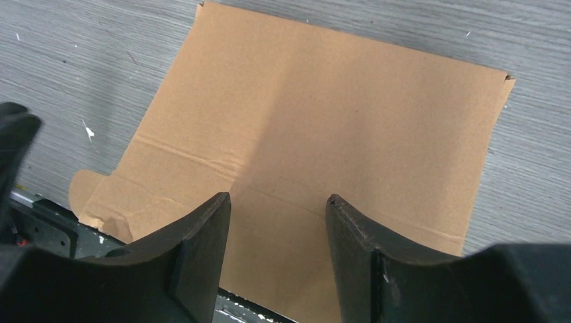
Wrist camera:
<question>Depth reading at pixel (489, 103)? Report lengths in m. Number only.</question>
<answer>0.156</answer>
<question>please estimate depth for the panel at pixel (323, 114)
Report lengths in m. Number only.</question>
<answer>0.163</answer>
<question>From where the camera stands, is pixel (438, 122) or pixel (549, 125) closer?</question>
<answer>pixel (438, 122)</answer>
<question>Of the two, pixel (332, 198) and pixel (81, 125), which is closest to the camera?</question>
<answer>pixel (332, 198)</answer>
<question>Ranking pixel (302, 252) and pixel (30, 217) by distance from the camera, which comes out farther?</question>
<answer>pixel (30, 217)</answer>
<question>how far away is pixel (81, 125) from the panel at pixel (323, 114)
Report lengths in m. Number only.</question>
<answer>0.265</answer>
